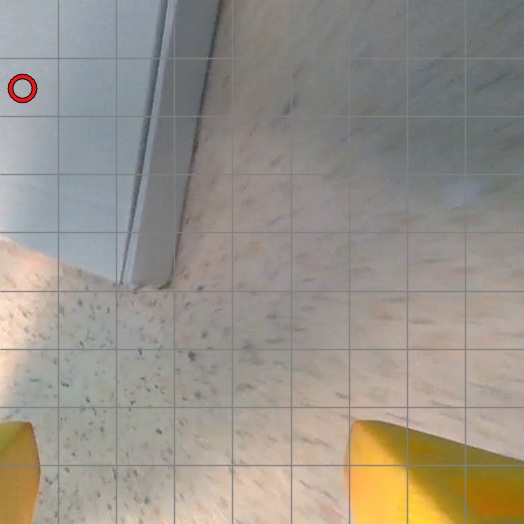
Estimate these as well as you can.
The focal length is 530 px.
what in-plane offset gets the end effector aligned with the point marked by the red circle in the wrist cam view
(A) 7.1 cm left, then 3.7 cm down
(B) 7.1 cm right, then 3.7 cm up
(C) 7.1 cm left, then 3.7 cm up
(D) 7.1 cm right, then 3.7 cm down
(C)
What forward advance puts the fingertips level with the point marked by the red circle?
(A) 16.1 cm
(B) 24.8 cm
(A)
